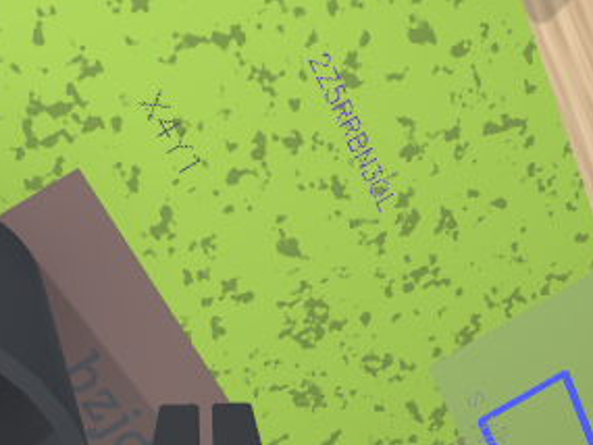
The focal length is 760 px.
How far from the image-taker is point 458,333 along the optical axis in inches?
9.06

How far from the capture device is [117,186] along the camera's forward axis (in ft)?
0.623

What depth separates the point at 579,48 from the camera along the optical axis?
21.6 cm

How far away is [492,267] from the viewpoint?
227mm

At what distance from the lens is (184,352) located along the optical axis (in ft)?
0.682

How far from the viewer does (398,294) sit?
0.724 feet

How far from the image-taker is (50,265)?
19.1 centimetres

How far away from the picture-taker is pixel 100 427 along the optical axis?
0.207 metres

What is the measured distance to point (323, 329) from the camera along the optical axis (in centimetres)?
21.8

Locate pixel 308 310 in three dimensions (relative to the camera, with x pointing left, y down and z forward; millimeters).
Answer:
(-3, 25, 215)
